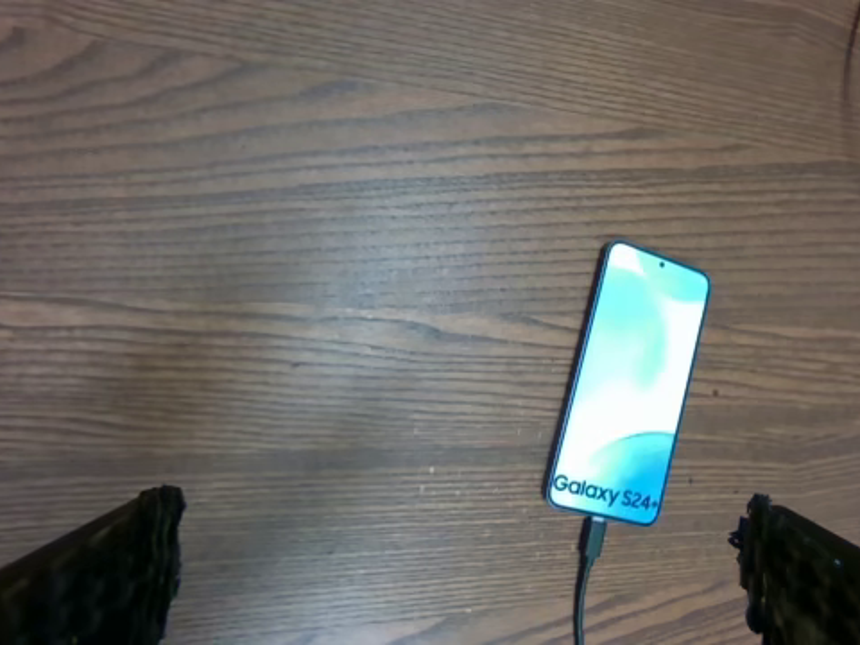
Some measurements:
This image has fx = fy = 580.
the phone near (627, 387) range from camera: 33.9cm.
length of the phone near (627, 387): 15.5cm.
